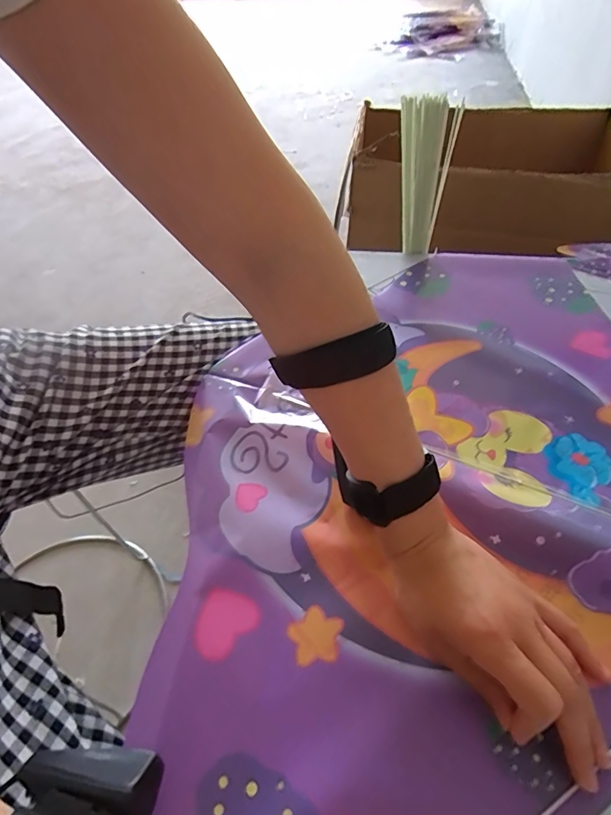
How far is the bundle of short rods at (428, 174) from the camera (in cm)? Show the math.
Edge pixels: (427, 94), (427, 253)
True span ≈ 18.8 cm
Apparent span = 253 - 94 = 159 px
Focal length ≈ 460 px
Distance from the camera = focal length · true span / apparent span = 460 · 18.8 / 159 = 54.4 cm
